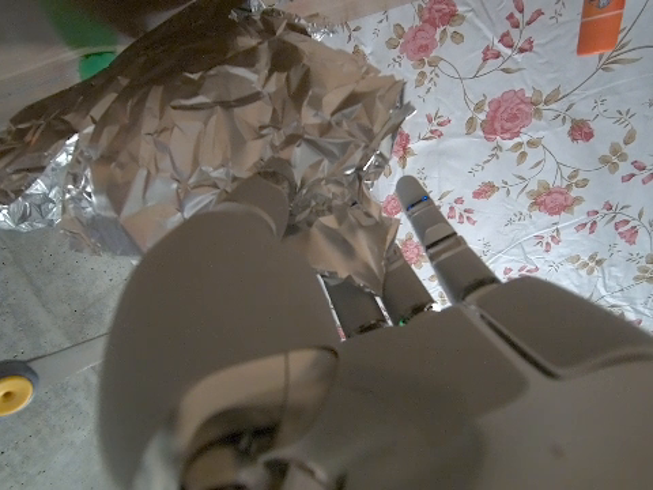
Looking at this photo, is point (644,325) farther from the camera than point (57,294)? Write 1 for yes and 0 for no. 0
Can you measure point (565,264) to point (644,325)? They're about 0.23 m apart.
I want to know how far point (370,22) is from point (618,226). That's roughly 0.59 m.
